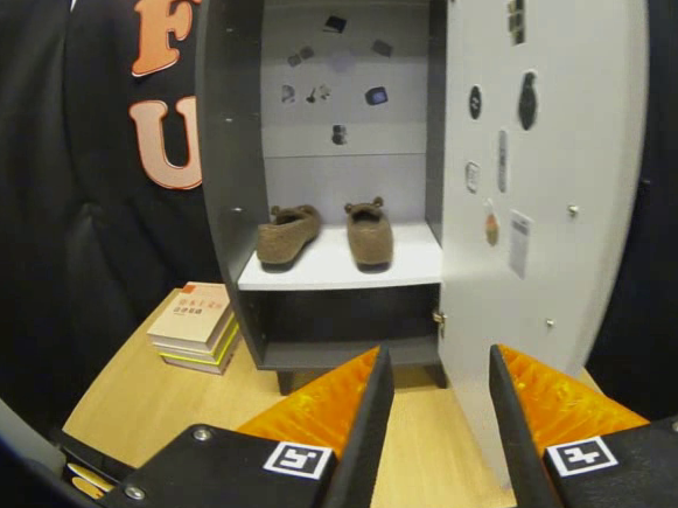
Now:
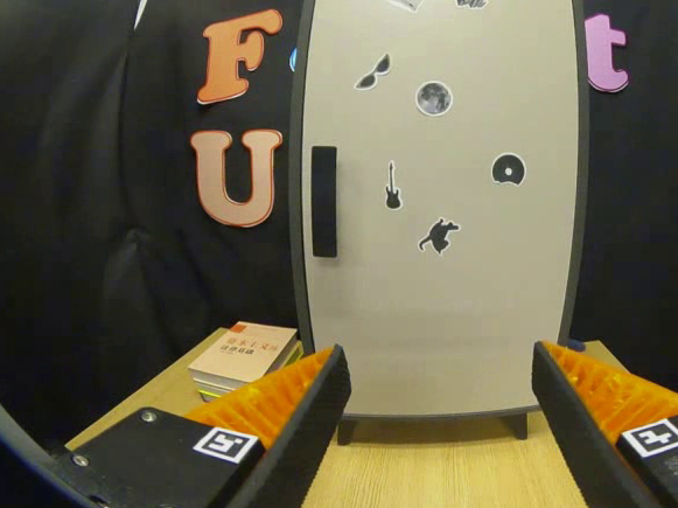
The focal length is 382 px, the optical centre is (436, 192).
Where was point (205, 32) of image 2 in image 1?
[137, 6]
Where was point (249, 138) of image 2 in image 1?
[182, 105]
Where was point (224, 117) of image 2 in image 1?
[158, 86]
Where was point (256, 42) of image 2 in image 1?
[184, 12]
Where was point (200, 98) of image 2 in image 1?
[134, 71]
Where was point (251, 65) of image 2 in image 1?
[180, 35]
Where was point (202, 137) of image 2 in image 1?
[140, 107]
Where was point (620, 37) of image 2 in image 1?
out of view
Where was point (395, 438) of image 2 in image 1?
hidden
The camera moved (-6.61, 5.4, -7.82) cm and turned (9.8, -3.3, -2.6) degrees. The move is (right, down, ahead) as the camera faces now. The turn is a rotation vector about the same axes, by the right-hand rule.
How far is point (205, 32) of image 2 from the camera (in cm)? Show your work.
Match in image 1: (137, 6)
Lens distortion: too large to triangulate
Estimated depth ≈ 90.1 cm
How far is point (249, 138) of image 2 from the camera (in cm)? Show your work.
Match in image 1: (182, 105)
Lens distortion: too large to triangulate
Estimated depth ≈ 93.5 cm
